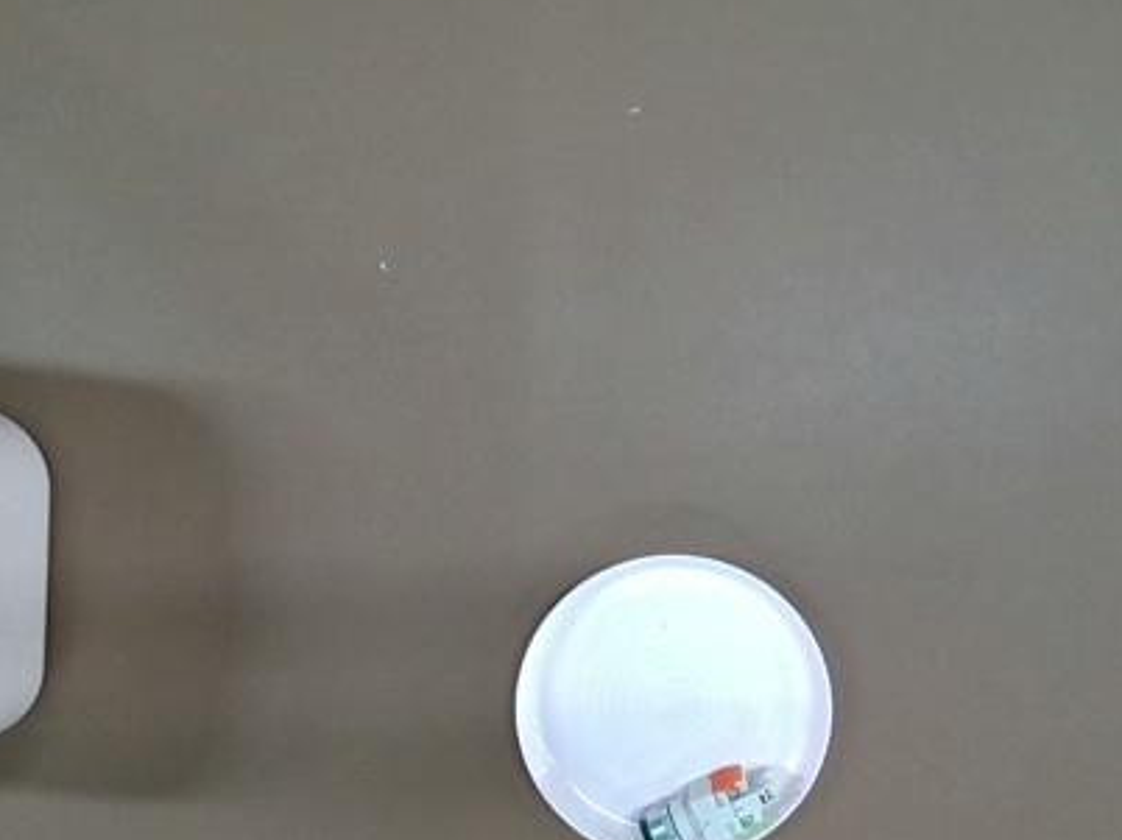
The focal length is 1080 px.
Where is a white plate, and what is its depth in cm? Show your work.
Location: (674, 665)
Edge pixels: (517, 710), (830, 710)
Span in pixels = 830 − 517 = 313 px
Physical span ≈ 18.4 cm
Depth = focal length × physical span / span in pixels = 1080 × 18.4 / 313 = 63.5 cm
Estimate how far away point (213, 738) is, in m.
0.657
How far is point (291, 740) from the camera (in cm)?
65.6
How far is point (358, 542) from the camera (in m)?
0.641
